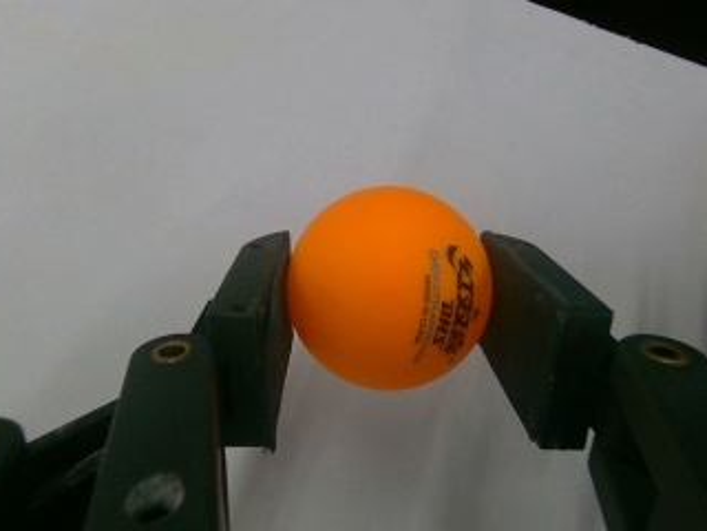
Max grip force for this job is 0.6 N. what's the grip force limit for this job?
The grip force limit is 0.6 N.

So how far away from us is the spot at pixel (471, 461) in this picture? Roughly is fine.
around 14 centimetres

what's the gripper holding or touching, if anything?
an orange ball

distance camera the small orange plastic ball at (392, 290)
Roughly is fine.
around 8 centimetres

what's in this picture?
An orange ball with dark printed text sits between two dark gripper fingers, against a plain white background.

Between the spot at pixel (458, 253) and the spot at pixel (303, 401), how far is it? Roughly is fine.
around 8 centimetres

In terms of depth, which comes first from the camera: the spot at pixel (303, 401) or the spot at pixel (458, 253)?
the spot at pixel (458, 253)

